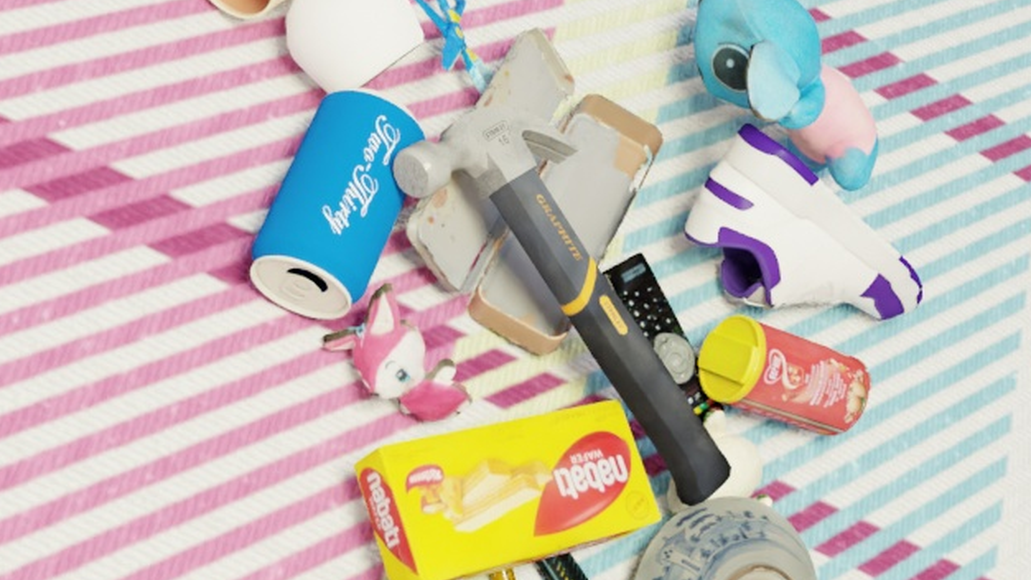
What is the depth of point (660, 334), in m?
1.129
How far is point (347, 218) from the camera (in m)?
0.973
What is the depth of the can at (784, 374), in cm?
114.7
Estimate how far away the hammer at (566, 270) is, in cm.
104.2
